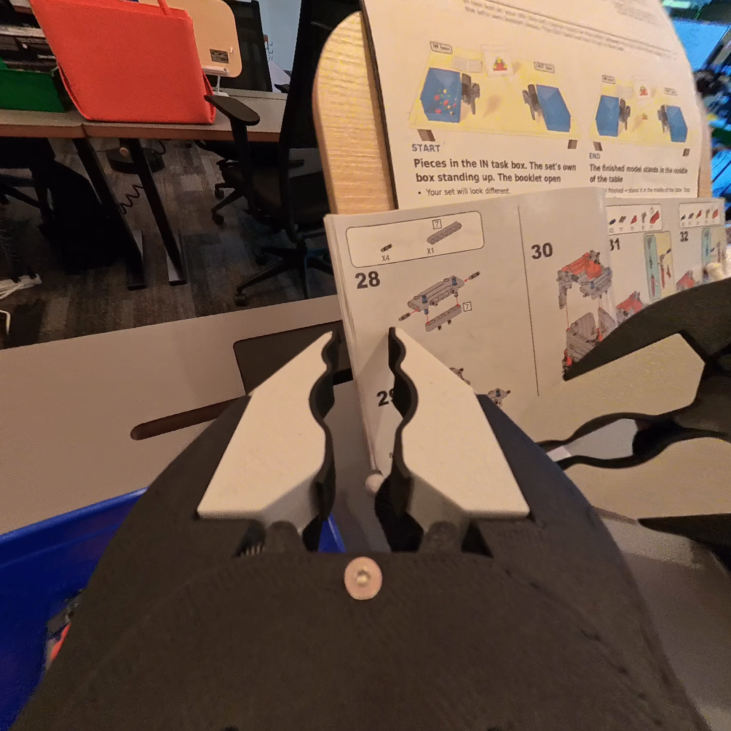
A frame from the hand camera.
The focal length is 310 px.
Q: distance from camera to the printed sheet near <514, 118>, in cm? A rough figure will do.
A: The printed sheet near <514, 118> sits about 17 cm away.
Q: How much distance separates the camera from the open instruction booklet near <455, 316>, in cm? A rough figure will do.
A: Somewhere near 16 cm.
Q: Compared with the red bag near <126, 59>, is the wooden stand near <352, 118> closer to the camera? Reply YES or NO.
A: YES
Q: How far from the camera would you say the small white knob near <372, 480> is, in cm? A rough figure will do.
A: Somewhere near 16 cm.
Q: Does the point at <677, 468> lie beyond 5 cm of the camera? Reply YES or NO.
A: YES
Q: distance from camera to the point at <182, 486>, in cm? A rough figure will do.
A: Around 7 cm.
